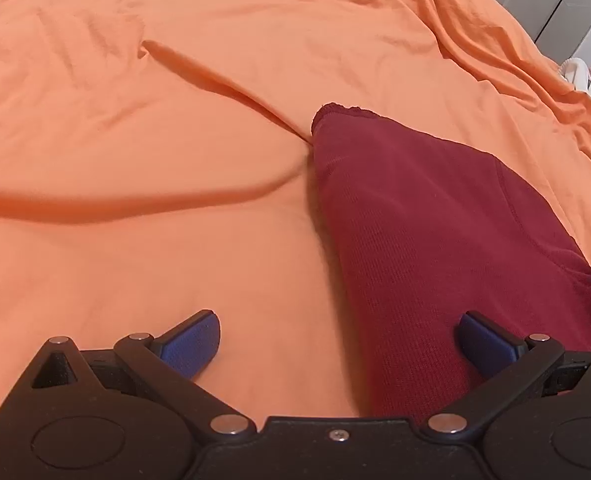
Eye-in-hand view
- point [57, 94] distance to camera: 10 in
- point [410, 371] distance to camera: 5 in
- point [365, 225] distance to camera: 7 in
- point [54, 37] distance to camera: 11 in
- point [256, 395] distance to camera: 6 in
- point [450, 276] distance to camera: 6 in
